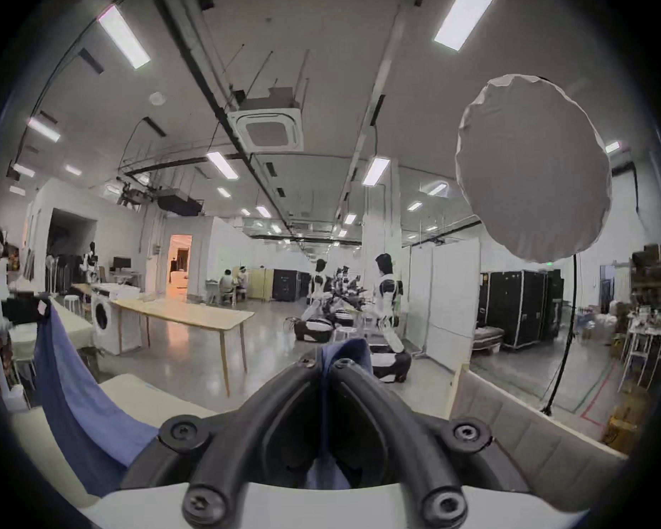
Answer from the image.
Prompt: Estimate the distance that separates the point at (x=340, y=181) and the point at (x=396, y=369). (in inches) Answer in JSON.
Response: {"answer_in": 269.7}

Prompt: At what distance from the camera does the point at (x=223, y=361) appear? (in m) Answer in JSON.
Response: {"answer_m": 1.539}

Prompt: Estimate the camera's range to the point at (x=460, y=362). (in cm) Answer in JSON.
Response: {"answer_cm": 204.6}

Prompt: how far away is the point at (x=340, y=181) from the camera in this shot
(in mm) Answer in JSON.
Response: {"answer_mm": 7309}

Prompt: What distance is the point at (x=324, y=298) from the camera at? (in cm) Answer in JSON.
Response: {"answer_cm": 366.7}

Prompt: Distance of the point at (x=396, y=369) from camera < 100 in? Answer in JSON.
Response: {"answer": true}

